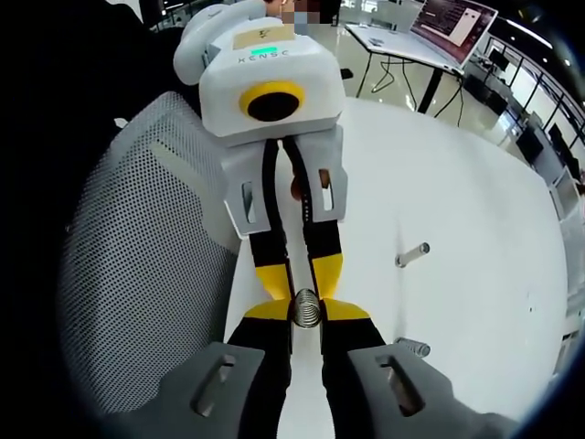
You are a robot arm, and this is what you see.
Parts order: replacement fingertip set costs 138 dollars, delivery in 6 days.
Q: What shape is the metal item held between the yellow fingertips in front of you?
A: A coil
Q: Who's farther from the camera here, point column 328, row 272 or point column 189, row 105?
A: point column 189, row 105
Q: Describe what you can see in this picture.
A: A gripper with black and yellow fingers holds a small metal spring over a white table, with two small metal pieces lying to the right, a grey mesh surface on the left, and a room with a desk and screen in the background.
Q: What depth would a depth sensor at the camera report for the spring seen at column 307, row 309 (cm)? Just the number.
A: 10.9
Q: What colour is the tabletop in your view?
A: White
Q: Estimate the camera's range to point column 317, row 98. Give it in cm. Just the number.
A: 7.2
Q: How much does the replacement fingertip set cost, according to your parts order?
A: 138 dollars
